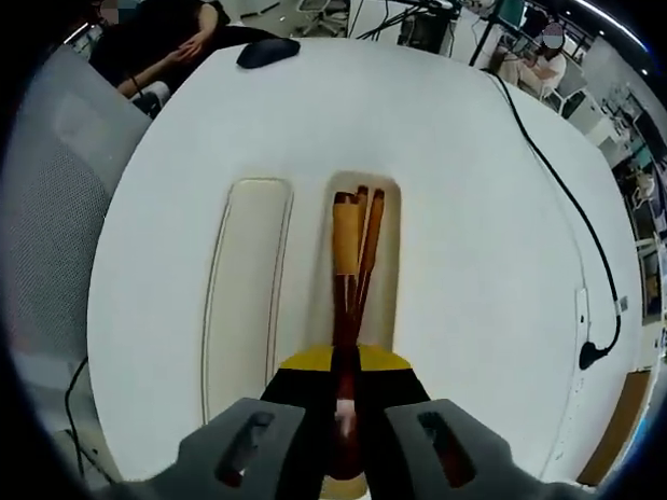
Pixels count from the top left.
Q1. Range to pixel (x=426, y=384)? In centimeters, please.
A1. 13 centimeters

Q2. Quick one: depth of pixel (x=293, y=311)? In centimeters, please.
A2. 15 centimeters

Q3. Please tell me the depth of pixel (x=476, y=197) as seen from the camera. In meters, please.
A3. 0.18 meters

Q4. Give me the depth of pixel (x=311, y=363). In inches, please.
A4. 3 inches

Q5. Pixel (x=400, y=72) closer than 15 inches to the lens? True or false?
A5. True

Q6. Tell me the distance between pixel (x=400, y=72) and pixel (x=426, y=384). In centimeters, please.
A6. 37 centimeters

